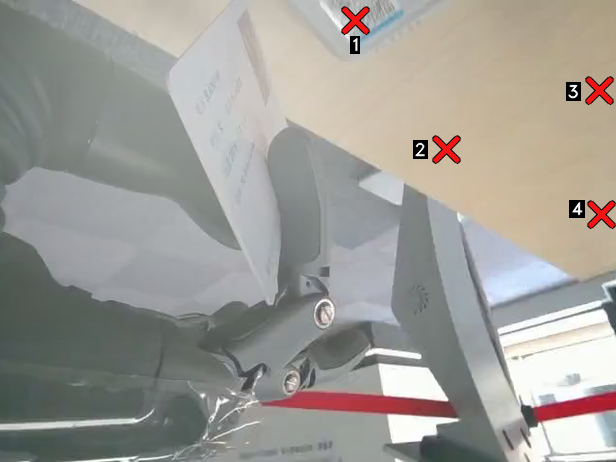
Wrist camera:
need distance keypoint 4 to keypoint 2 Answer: 21.6 cm
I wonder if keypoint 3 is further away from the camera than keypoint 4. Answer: No
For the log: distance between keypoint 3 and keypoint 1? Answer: 17.8 cm
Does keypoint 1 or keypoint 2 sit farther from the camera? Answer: Keypoint 2
